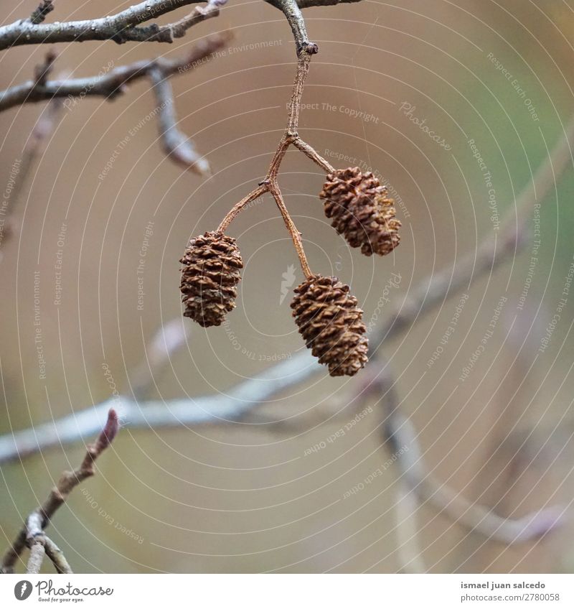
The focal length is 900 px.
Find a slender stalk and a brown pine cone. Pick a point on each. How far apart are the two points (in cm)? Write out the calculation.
Slender stalk: pixel (278, 160), depth ≈ 13.8 cm
Brown pine cone: pixel (331, 324), depth ≈ 13.8 cm
Difference across the image ≈ 2.6 cm
Depth difference = 13.8 - 13.8 = 0.0 cm
Distance = sqrt(difference across the image^2 + depth difference^2) = sqrt(2.6^2 + 0.0^2) = 2.6 cm
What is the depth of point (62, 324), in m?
0.168
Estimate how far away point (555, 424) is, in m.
0.174
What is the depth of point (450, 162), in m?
0.170
